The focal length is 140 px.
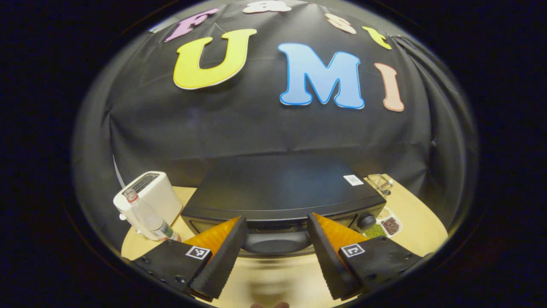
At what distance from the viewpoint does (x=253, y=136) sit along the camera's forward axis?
1.554ft

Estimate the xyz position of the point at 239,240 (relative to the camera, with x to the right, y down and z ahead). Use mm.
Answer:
(-34, 94, 108)

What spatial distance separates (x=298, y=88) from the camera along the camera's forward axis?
412mm

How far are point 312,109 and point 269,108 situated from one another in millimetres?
150

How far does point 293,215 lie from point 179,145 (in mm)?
520

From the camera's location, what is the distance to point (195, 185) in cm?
55.9

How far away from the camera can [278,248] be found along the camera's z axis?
0.445ft

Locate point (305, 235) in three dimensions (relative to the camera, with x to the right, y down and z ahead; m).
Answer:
(0.040, 0.115, 0.144)

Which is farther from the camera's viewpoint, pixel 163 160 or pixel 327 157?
pixel 163 160

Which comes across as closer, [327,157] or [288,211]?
[288,211]

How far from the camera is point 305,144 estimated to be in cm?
50.3

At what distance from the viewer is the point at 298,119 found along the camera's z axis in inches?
18.08

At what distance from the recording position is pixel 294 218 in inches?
6.50

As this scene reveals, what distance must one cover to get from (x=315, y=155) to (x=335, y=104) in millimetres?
249

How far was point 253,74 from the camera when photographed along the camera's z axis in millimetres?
379

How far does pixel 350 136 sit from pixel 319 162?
10.87 inches

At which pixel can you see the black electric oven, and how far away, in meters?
[282, 196], 0.213 meters

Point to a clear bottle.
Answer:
[147, 215]

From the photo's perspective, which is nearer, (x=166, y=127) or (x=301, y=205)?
(x=301, y=205)

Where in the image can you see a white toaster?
(147,198)
